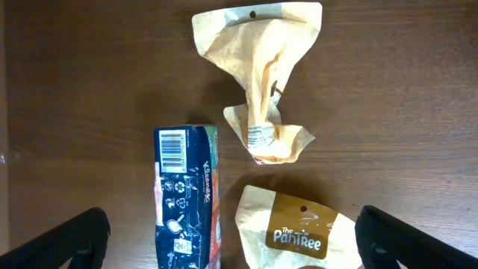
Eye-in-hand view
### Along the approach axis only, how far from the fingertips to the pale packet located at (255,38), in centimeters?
About 20.7 centimeters along the axis.

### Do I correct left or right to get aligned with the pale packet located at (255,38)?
Right, as far as I can tell.

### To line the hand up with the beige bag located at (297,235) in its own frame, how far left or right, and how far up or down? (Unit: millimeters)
You'd move 67 millimeters right and 152 millimeters down.

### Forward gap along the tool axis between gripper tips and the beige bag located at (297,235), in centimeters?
I'd say 12.7 centimeters.

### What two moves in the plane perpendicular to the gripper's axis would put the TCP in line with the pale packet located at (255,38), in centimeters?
Shift 1.7 centimeters right and 5.1 centimeters up.

